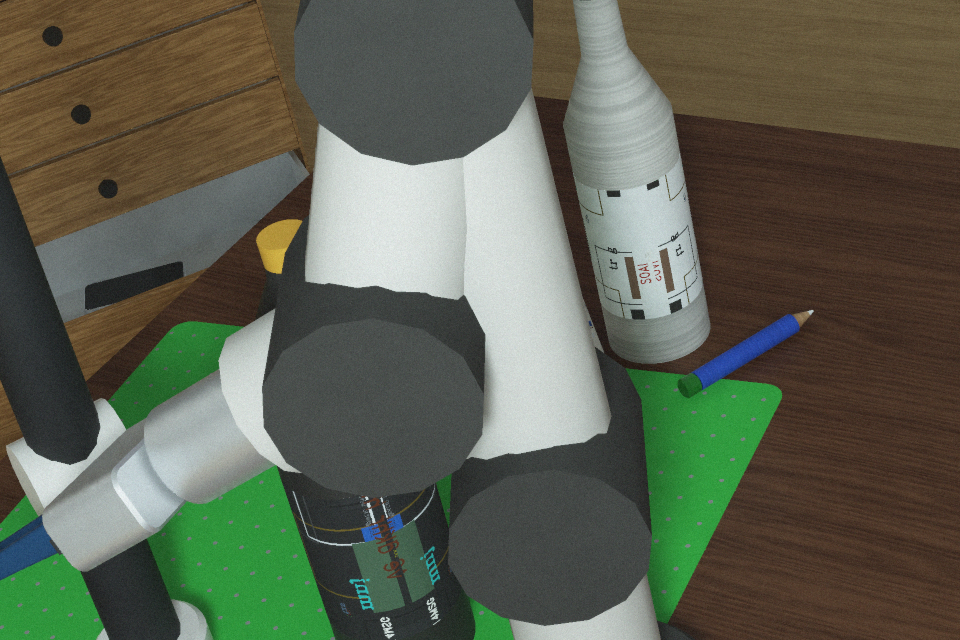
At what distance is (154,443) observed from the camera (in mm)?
1050

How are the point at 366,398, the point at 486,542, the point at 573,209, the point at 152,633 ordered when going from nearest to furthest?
the point at 366,398 < the point at 486,542 < the point at 152,633 < the point at 573,209

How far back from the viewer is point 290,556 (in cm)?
141.1

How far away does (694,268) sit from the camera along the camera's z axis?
1.481m

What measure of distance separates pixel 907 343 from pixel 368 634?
0.455 meters

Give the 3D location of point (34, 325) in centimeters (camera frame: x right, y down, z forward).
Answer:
(-24.8, 0.3, 115.3)

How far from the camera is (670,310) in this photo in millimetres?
1479

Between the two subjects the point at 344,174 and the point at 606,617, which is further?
the point at 606,617

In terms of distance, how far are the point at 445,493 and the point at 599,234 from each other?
211 millimetres

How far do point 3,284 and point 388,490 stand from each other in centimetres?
27.4

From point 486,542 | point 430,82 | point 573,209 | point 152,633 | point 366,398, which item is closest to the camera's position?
point 430,82

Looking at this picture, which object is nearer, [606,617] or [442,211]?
[442,211]

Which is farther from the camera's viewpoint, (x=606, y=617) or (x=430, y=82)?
(x=606, y=617)

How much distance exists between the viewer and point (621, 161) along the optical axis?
1407 mm

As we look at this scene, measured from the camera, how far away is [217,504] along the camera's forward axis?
1.475m

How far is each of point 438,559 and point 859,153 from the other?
60.6cm

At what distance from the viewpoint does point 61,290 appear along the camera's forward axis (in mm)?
3062

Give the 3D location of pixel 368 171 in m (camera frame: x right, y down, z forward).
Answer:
(-0.050, -0.067, 0.938)

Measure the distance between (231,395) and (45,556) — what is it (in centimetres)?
16.7

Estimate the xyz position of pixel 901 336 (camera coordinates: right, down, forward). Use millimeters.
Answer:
(299, 12, 1470)

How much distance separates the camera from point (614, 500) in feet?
3.407

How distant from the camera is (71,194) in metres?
2.932

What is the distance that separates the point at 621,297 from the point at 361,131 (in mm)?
583
